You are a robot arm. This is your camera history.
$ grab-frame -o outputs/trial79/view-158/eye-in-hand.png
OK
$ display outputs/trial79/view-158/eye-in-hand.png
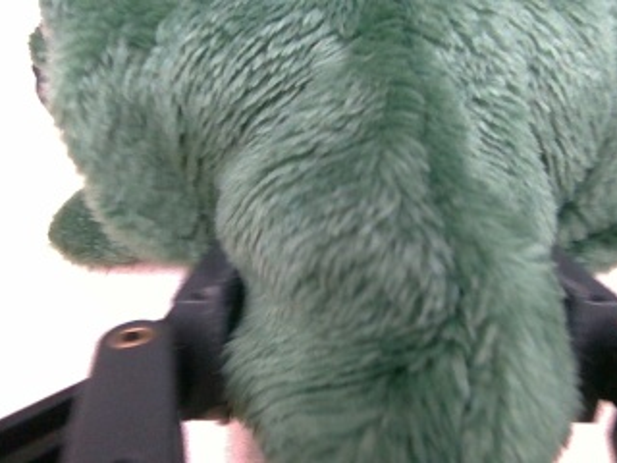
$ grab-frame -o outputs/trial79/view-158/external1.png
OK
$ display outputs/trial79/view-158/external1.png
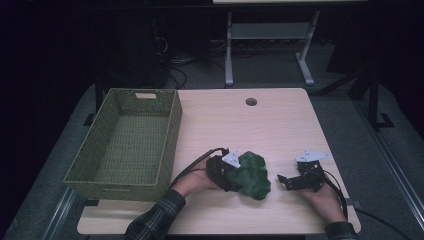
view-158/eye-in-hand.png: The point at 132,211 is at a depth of 98 millimeters.
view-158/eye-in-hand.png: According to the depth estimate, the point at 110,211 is 97 millimeters from the camera.
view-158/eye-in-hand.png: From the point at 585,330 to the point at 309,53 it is 67 millimeters.
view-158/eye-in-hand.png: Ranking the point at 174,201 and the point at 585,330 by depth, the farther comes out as the point at 174,201.
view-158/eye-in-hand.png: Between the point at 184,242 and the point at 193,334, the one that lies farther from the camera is the point at 184,242.
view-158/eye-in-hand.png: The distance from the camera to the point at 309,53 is 74 millimeters.
